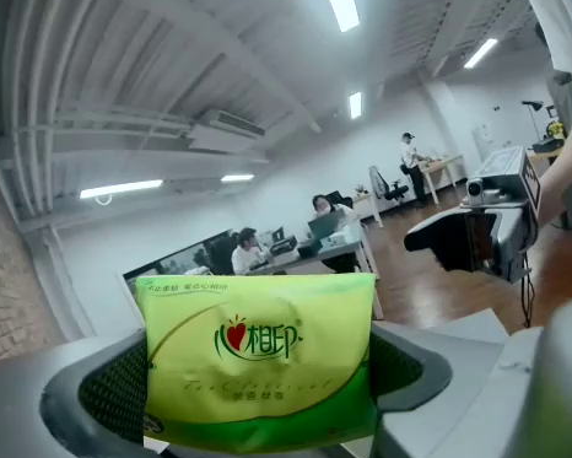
Q1. Let me know the depth of the pack at x=259, y=361. (in metres)
A1. 0.08 m

Q2. Please compare the spot at x=413, y=205 and the spot at x=269, y=355 and say which is nearer to the camera.
A2. The spot at x=269, y=355

Q3. Quick one: depth of the spot at x=365, y=113, in metres?
A3. 3.78 m

Q4. Is the spot at x=183, y=238 more in the foreground than the spot at x=177, y=286? Yes or no?
A4. No

